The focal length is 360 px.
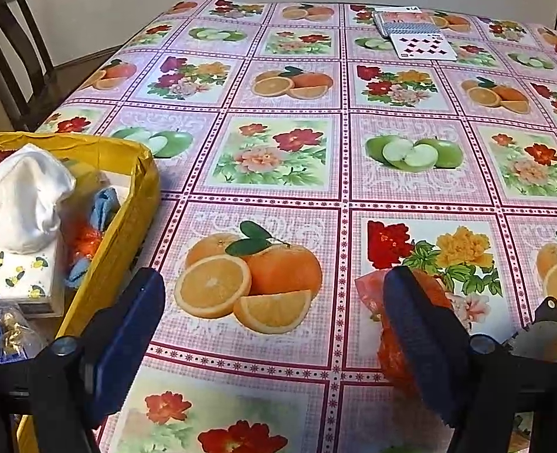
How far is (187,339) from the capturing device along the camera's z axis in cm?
20.2

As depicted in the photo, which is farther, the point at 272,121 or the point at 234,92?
the point at 234,92

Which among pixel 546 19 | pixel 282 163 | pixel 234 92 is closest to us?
pixel 282 163

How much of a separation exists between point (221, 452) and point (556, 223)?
0.927ft

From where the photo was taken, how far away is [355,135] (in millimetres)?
310

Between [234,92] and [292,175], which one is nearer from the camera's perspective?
[292,175]

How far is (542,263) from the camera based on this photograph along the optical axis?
0.209m

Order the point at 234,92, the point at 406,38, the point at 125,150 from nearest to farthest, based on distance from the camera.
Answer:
the point at 125,150
the point at 234,92
the point at 406,38

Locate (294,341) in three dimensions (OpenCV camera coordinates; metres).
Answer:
(0.009, 0.065, 0.198)

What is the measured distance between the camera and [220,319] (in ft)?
0.688

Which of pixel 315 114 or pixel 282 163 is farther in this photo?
pixel 315 114

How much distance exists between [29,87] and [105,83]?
0.998 metres

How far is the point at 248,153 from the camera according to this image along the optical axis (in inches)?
12.05

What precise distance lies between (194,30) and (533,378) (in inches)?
22.17

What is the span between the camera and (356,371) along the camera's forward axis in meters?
0.183

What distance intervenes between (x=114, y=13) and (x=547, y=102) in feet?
4.997

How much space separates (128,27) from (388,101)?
135.6 cm

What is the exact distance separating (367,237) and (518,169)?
166 millimetres

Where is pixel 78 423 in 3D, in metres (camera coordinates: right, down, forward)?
(-0.037, 0.039, 0.054)

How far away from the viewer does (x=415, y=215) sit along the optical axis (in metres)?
0.249

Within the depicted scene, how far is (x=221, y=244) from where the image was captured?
0.807 feet

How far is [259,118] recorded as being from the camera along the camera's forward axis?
34.1cm

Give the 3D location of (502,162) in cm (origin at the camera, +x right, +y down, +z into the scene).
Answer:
(20.1, -5.0, 27.6)
